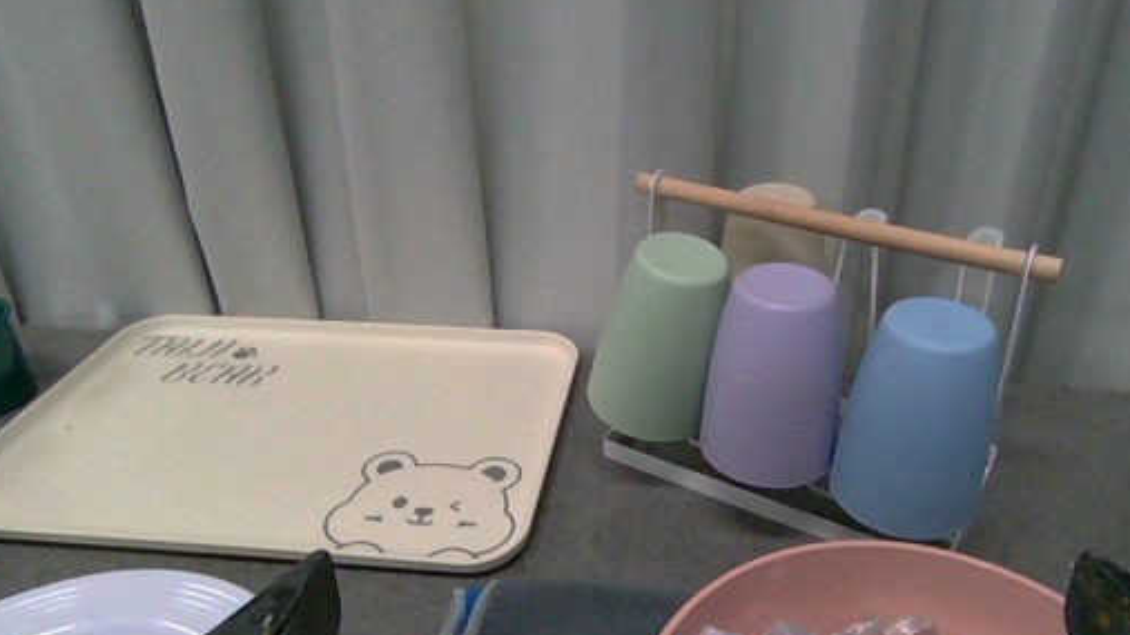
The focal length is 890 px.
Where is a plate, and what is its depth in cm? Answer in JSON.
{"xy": [375, 444], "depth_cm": 60.4}
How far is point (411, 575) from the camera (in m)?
0.50
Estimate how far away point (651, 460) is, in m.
0.57
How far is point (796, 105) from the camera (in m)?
0.61
